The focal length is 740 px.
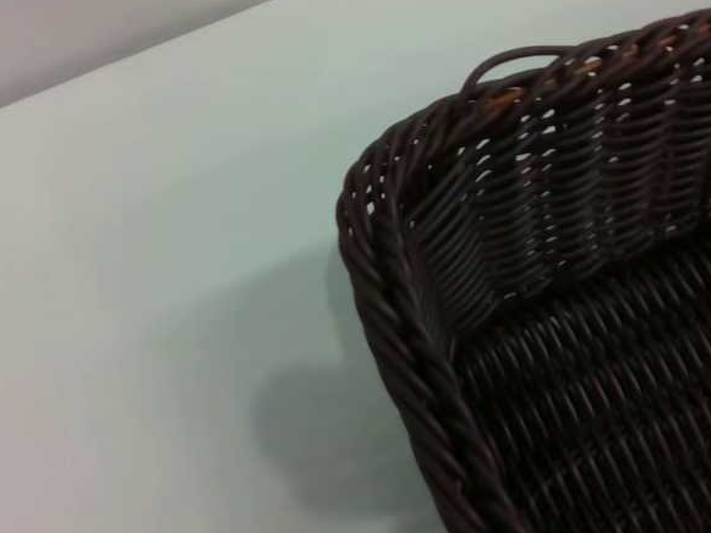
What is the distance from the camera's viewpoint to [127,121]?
416mm

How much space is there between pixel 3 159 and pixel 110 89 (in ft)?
0.233

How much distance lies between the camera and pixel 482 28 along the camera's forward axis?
417 millimetres

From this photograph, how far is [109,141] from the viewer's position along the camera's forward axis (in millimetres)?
411

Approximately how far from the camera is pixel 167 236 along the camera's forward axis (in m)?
0.379

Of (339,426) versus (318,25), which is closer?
(339,426)

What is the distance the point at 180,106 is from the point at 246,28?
0.216ft

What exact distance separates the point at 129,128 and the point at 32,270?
3.73 inches

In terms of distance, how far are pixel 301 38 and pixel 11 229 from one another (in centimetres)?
19.1

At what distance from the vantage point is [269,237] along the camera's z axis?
0.376 metres

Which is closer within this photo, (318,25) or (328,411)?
(328,411)

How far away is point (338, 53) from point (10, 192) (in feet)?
0.640

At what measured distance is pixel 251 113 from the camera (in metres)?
0.408

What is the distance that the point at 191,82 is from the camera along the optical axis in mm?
425

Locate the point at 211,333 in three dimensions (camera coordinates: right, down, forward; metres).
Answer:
(-0.069, 0.032, 0.355)

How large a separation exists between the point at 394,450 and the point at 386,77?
202 millimetres

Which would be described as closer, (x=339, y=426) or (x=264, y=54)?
(x=339, y=426)

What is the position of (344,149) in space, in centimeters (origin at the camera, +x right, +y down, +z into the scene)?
(-0.6, -6.1, 39.0)

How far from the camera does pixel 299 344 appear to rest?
0.349 m

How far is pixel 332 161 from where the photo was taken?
38.7 cm

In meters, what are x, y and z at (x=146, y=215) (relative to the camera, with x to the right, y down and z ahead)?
(-0.108, -0.026, 0.385)
